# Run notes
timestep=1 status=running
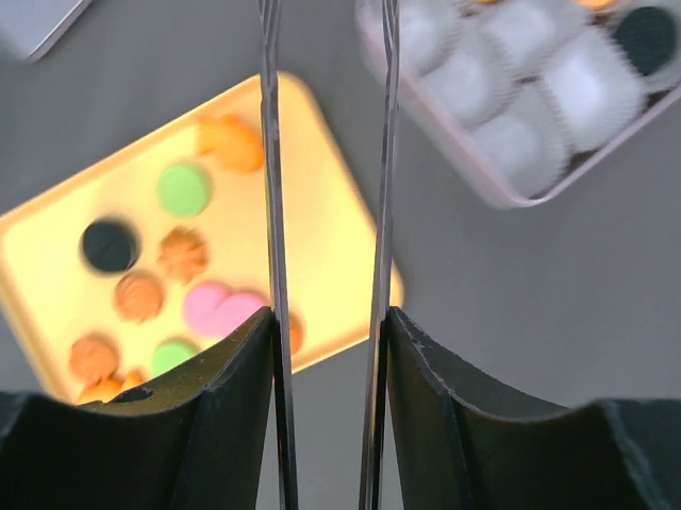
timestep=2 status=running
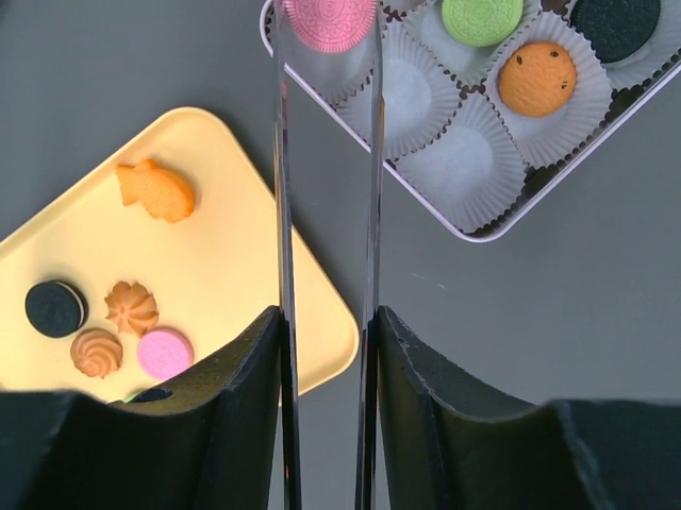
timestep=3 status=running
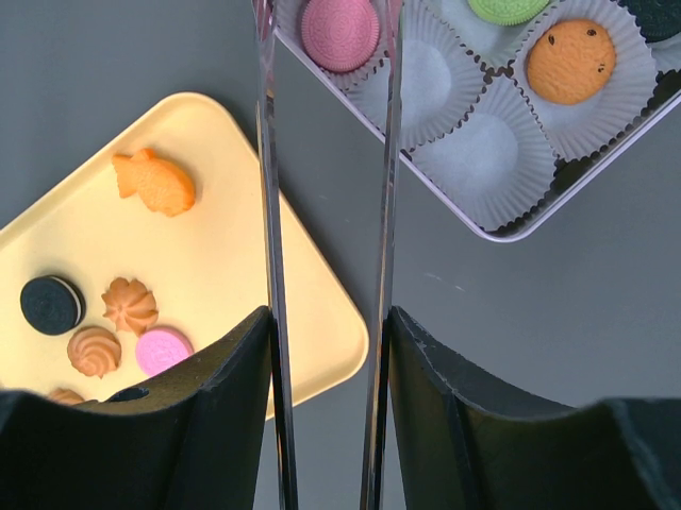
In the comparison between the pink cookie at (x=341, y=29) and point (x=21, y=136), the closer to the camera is the pink cookie at (x=341, y=29).
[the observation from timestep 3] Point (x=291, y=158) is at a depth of 27cm.
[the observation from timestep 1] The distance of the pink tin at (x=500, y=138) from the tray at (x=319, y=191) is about 14cm.
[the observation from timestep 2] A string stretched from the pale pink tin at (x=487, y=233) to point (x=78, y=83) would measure 30cm.
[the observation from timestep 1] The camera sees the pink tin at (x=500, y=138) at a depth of 29cm.
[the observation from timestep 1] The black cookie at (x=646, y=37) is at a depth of 29cm.
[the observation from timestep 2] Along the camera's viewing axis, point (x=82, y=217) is 31cm out.
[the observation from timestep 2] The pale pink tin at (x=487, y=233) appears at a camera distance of 24cm.
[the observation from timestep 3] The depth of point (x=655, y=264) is 26cm.
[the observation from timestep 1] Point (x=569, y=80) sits 28cm from the camera.
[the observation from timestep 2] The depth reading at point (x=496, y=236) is 23cm.
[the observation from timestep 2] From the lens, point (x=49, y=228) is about 32cm away.
